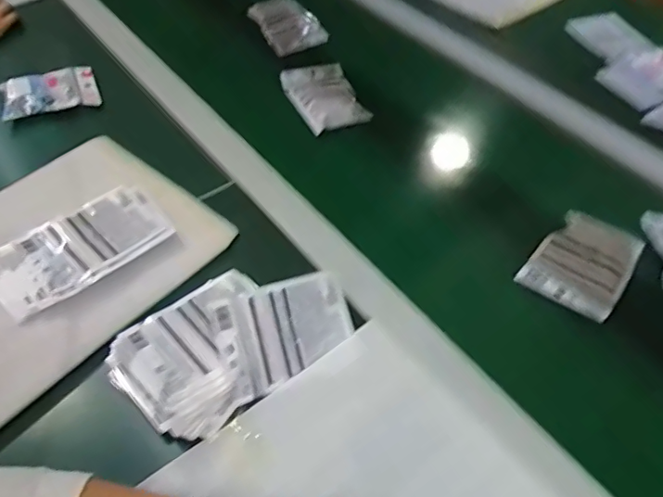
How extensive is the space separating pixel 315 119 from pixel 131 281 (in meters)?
0.356

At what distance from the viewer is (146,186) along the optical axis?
638mm

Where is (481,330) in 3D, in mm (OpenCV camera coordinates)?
(217, 120, 803)

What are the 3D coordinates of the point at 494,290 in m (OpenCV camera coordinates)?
(0.233, 0.061, 0.794)

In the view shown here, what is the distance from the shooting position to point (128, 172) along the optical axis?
0.645m

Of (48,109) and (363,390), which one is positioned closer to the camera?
(363,390)

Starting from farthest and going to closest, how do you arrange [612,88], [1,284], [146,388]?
[612,88]
[1,284]
[146,388]

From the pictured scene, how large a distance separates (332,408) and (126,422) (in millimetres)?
205

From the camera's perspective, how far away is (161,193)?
63.4cm

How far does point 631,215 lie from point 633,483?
0.347 meters

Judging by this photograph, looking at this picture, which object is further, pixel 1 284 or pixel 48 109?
pixel 48 109

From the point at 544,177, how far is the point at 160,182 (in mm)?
503

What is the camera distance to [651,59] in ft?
3.011

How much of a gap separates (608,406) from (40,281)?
736 mm

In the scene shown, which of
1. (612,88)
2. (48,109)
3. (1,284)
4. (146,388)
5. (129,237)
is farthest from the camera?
(612,88)

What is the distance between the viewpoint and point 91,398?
50.7 cm

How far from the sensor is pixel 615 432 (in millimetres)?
754

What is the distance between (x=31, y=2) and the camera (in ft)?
3.064

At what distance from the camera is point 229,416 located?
481 millimetres

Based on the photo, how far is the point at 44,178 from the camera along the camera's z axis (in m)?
0.626

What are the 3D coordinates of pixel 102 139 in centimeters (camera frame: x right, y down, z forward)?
(-30.7, -14.6, 69.9)

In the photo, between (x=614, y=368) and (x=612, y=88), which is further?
(x=612, y=88)

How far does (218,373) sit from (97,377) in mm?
127
